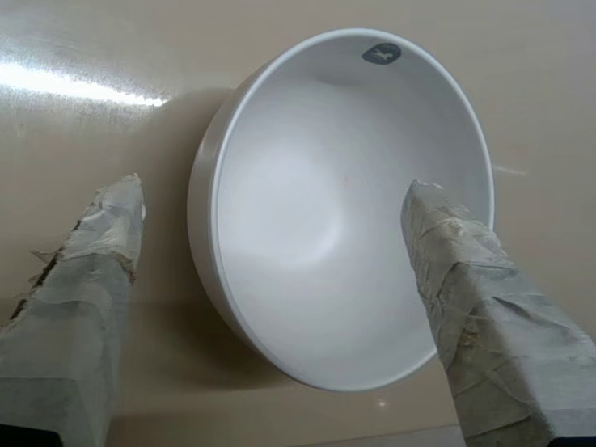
Question: the surface at 98,155 vs the surface at 331,173, which is further away
Answer: the surface at 331,173

Question: How far back from the lens is the dish at 311,213? Report lengths in inches.
Answer: 8.7 inches

Question: Distance between the surface at 552,99 and the surface at 48,56 please
Report lengths in inches.
Answer: 11.6 inches

Question: depth of the surface at 48,56
Report lengths in inches.
Answer: 6.7 inches

Question: Please report the distance between the lens and the surface at 230,33. Report lengths in inches.
Answer: 8.3 inches

Question: From where this photo was taken, how far away is the surface at 183,6? Report lengths in inches.
Answer: 7.8 inches

Question: In terms of depth, which comes first from the camera: the surface at 552,99 or the surface at 358,211?
Answer: the surface at 358,211

